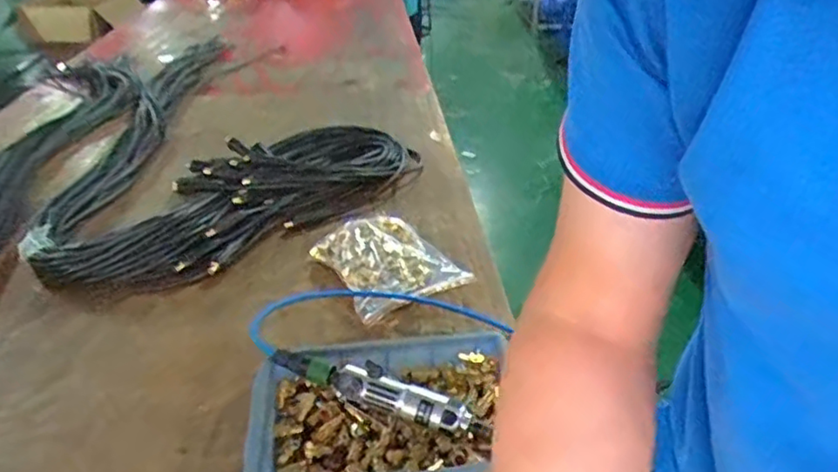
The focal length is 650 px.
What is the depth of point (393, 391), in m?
0.707
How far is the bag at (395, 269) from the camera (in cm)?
104.3
